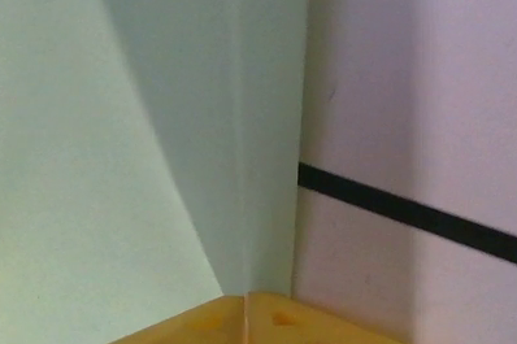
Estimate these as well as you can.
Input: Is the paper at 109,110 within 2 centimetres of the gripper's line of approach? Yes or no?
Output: No.
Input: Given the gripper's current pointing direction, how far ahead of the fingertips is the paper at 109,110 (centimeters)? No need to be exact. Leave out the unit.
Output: 3
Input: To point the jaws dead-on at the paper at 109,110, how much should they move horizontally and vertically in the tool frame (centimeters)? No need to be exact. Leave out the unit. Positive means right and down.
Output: (-3, -3)
